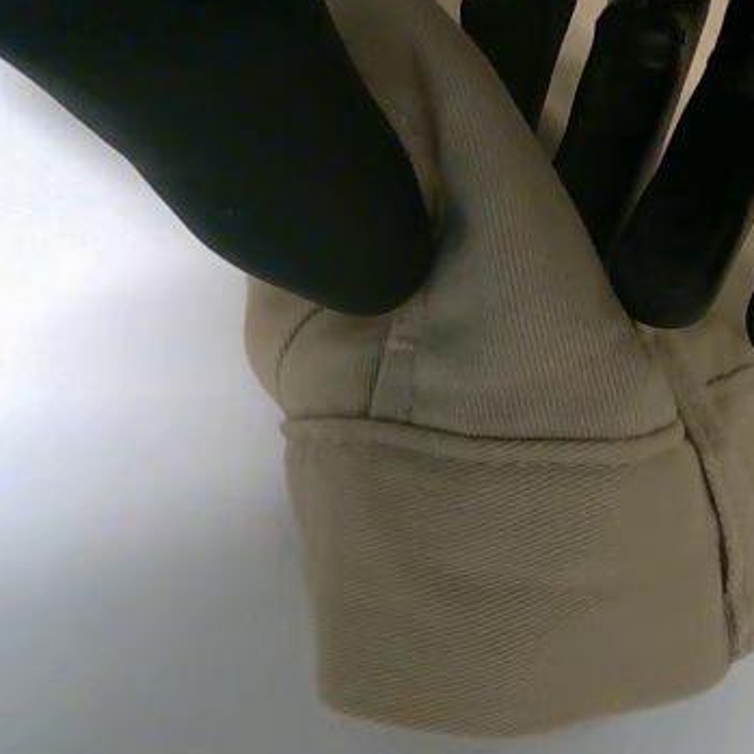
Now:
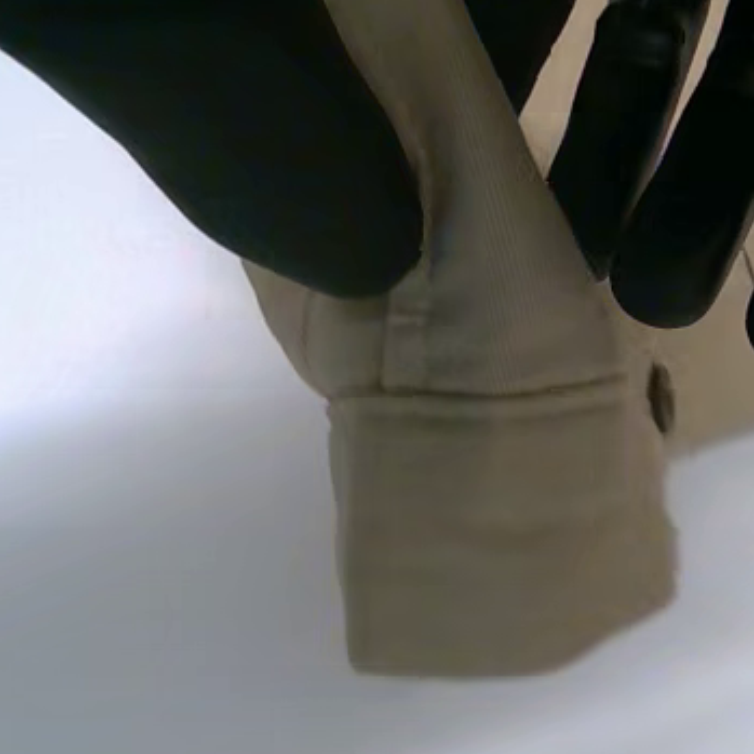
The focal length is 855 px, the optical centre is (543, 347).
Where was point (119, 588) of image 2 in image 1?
out of view
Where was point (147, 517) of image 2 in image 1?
out of view
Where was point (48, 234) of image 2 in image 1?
out of view
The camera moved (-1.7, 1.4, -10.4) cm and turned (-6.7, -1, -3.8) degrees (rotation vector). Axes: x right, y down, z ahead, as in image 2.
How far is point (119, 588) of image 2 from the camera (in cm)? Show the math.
In image 1: out of view, so can't triangulate
Depth ≈ 21.6 cm
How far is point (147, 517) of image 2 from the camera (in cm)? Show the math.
In image 1: out of view, so can't triangulate
Depth ≈ 22.2 cm
